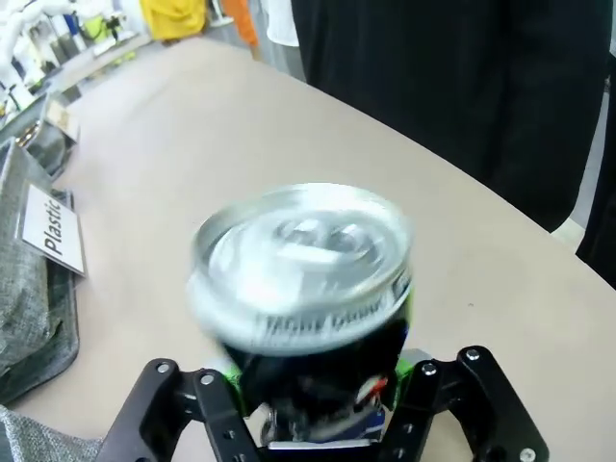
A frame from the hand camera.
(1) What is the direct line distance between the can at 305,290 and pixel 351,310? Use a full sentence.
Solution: The estimated distance from pixel 351,310 to the can at 305,290 is 1.3 cm.
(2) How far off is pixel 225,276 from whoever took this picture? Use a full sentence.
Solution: The camera's distance to pixel 225,276 comes out to 9.9 cm.
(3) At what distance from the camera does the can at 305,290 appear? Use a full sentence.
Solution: In camera coordinates, the can at 305,290 has a depth of 9.3 cm.
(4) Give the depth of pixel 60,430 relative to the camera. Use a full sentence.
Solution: The distance between the lens and pixel 60,430 is 19.0 cm.
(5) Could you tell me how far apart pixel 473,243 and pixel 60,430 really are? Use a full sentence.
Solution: The direct distance between pixel 473,243 and pixel 60,430 works out to 34.8 cm.
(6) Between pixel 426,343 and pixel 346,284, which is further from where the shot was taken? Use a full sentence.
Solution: Given pixel 346,284 and pixel 426,343, the farther one from the lens is pixel 426,343.
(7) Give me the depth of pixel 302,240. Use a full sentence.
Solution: The camera is separated from pixel 302,240 by 10.7 cm.
